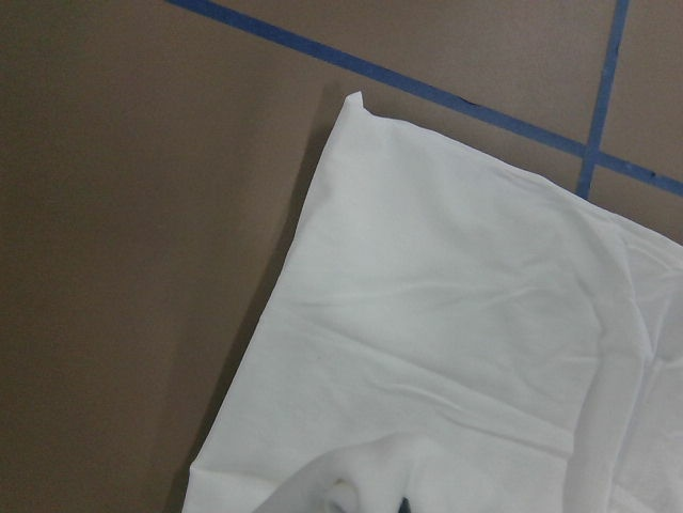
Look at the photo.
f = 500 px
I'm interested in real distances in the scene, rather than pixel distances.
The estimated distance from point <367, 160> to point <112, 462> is 22.9 centimeters.
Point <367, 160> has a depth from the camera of 30.5 centimeters.
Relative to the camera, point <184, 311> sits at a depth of 29.3 centimeters.
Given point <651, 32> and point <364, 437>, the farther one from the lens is point <651, 32>.
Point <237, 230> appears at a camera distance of 30.1 centimeters.
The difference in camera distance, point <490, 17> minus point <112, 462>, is 6.2 centimeters.
